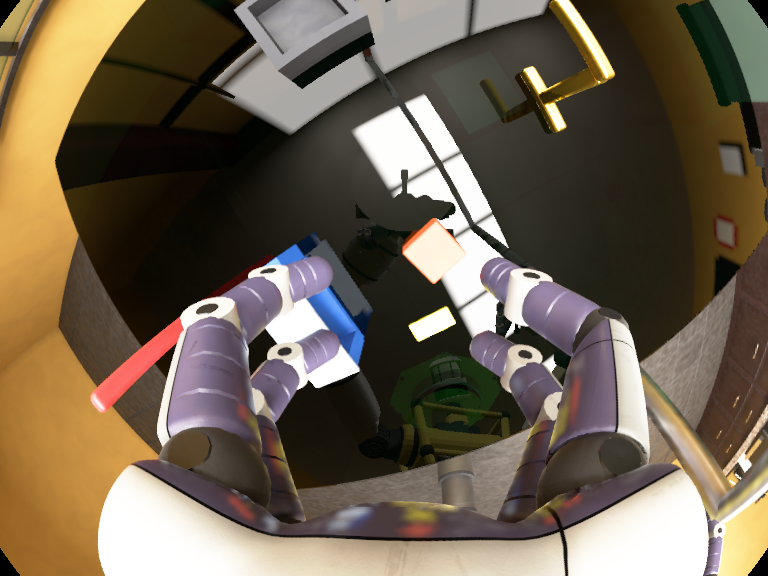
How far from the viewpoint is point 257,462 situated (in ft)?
0.177

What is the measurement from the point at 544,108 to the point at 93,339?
11.222 feet

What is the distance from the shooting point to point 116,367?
172.3cm

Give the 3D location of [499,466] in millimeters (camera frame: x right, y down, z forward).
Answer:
(880, 1361, 1704)

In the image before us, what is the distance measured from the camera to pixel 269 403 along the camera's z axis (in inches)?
5.61

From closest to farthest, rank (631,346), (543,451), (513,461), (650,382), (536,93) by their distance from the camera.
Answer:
(631,346) → (543,451) → (650,382) → (536,93) → (513,461)

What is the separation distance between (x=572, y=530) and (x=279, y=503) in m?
0.102

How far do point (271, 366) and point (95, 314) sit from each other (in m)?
2.796

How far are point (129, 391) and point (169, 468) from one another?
324.8 centimetres

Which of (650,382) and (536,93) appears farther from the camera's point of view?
(536,93)

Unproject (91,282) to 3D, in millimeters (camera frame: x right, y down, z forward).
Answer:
(-2374, -45, 1374)

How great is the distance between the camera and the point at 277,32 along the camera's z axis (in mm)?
233

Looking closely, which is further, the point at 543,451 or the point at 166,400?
the point at 543,451

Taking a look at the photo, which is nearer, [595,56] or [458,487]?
[595,56]

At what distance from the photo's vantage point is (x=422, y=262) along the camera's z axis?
1.059 ft

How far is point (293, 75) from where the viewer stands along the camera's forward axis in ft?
0.861

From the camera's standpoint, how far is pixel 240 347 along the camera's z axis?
0.319 feet

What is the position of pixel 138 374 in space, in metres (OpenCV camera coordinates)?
(-0.295, 0.104, 0.233)

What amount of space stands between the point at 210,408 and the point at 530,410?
157 millimetres

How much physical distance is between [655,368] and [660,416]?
2240mm

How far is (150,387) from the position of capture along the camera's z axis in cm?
172.5

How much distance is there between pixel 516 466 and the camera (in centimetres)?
170.7

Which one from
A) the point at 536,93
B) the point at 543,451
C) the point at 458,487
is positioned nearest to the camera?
the point at 543,451
